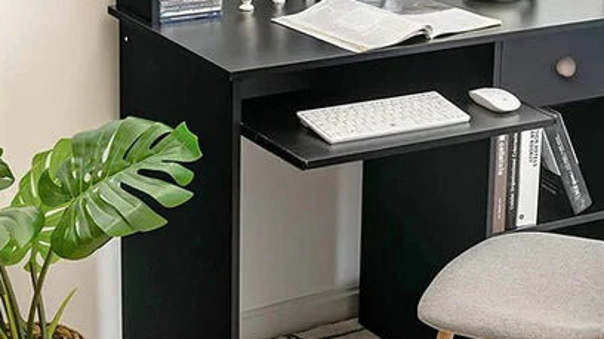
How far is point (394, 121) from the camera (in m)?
2.758
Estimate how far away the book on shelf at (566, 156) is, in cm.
320.5
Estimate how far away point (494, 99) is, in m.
2.873
